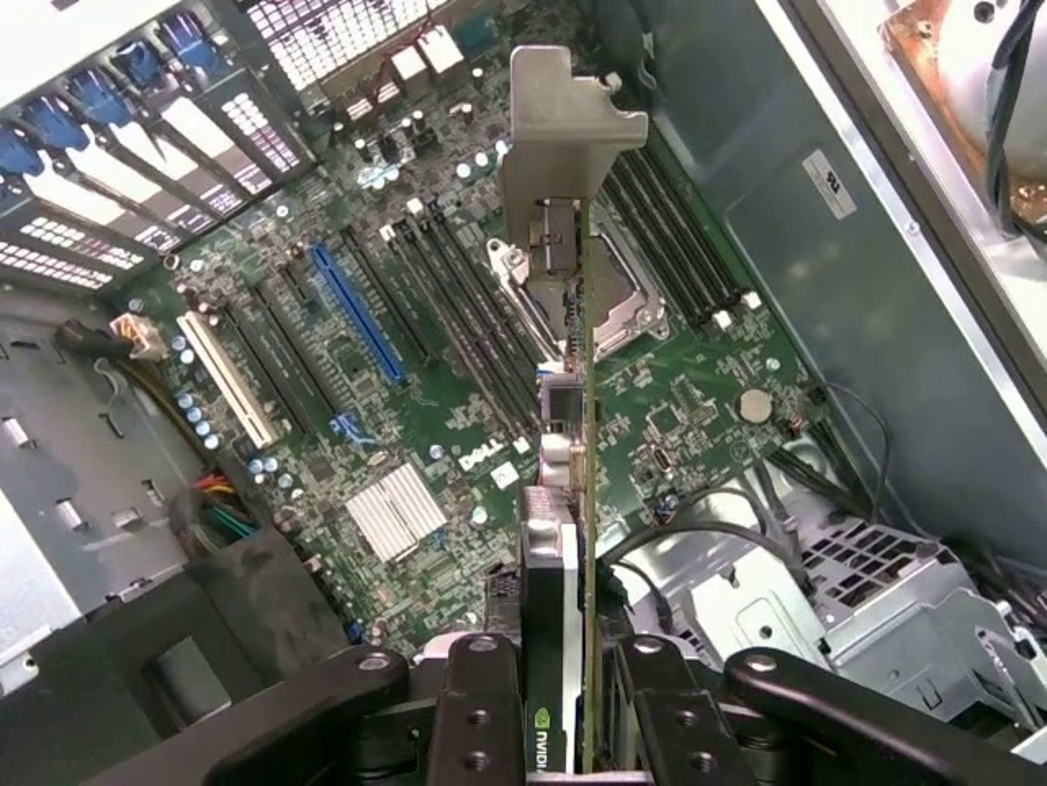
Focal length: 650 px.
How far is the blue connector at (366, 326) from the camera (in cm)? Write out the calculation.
Actual span ≈ 9.3 cm
Edges: (314, 244), (402, 382)
Span in pixels = √((402 - 314)² + (382 - 244)²) = 164 px
Depth = focal length · actual span / span in pixels = 650 · 9.3 / 164 = 36.9 cm
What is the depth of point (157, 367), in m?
0.370
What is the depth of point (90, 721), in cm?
22.2
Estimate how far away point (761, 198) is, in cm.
32.8
